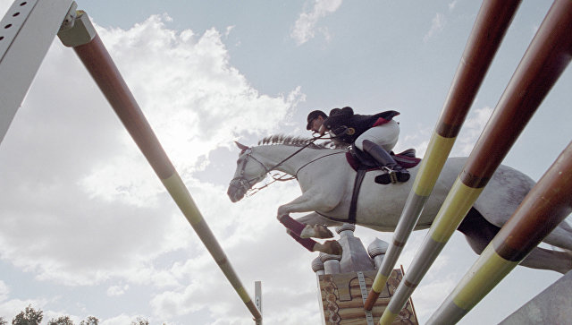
distance from camera to the rider?
(A) 110 feet (B) 23 feet (C) 51 feet (D) 11 feet
D
In this picture, how far from the camera is the black riding boot?
(A) 10 feet (B) 5 feet (C) 19 feet
A
How much is the distance from the saddle pad at [398, 159] to the black riding boot at [386, 164]? No need to be exact.
1 foot
Can you tell how far the surface at [345, 197] is from the camera?
(A) 31 feet (B) 10 feet (C) 6 feet (D) 18 feet
B
How far does the surface at [374, 196] lie from the point of view of this shot?
(A) 6 feet (B) 30 feet (C) 10 feet (D) 17 feet
C
Distance of the saddle pad from the lens?
(A) 19 feet (B) 10 feet
B
